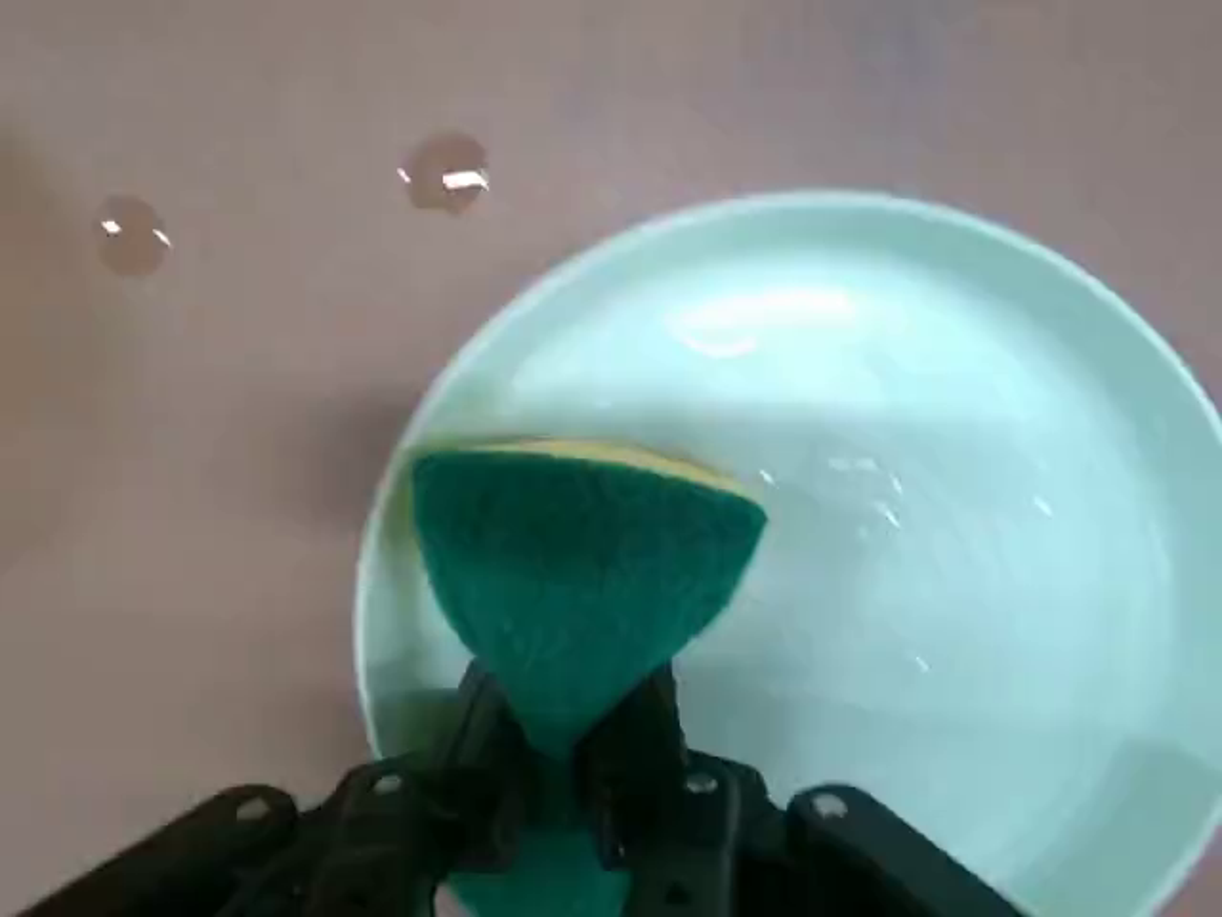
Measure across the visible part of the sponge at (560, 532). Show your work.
True size ≈ 4.7 cm
Edge pixels: (479, 445), (673, 654)
Size in pixels = √((673 − 479)² + (654 − 445)²) = 285 px
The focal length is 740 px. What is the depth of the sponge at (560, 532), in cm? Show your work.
Distance = focal length × true size ÷ size in pixels = 740 × 4.7 ÷ 285 = 12.2 cm
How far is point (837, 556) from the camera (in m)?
0.163
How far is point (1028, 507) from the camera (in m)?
0.159
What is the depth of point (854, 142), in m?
0.153
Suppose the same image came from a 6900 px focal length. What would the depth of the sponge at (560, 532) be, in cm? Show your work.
Distance = focal length × true size ÷ size in pixels = 6900 × 4.7 ÷ 285 = 113.8 cm
